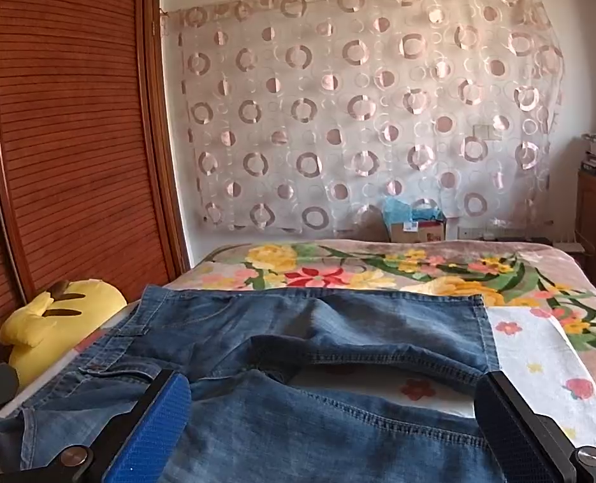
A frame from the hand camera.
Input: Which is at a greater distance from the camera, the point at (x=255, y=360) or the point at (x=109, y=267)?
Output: The point at (x=109, y=267) is the farther one.
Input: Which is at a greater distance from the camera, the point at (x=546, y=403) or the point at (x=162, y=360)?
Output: The point at (x=162, y=360) is the farther one.
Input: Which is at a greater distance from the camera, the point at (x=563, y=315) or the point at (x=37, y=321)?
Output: The point at (x=563, y=315) is the farther one.
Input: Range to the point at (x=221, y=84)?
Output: Somewhere near 213.8 centimetres.
